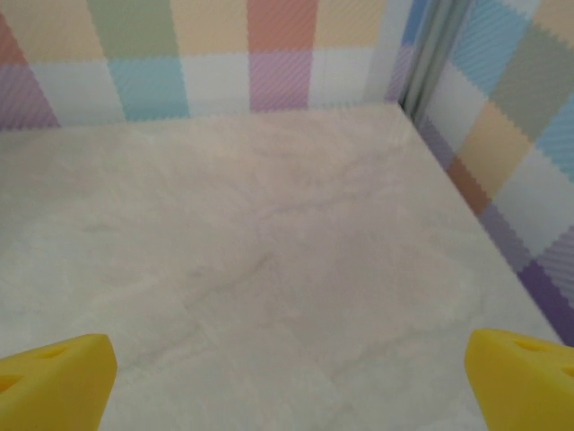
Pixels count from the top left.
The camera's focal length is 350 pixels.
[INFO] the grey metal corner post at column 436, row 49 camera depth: 18.7in.
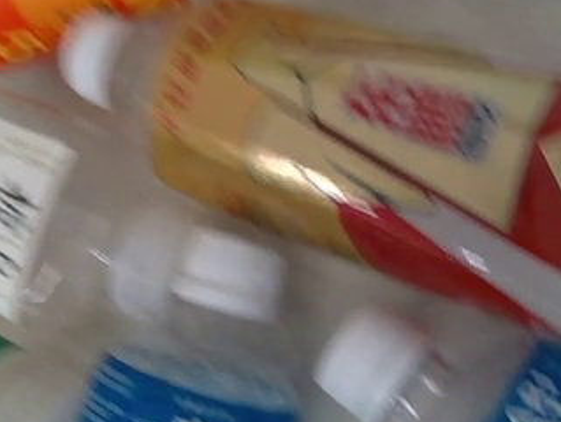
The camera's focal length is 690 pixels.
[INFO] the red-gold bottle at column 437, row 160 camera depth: 6.4in.
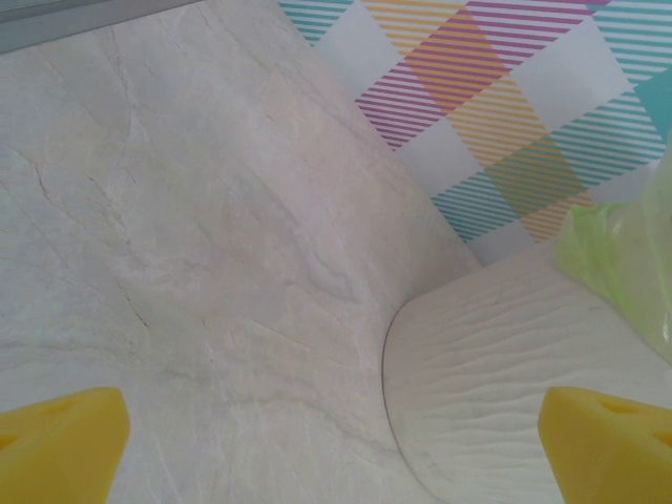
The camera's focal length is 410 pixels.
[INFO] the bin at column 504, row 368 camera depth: 11.7in.
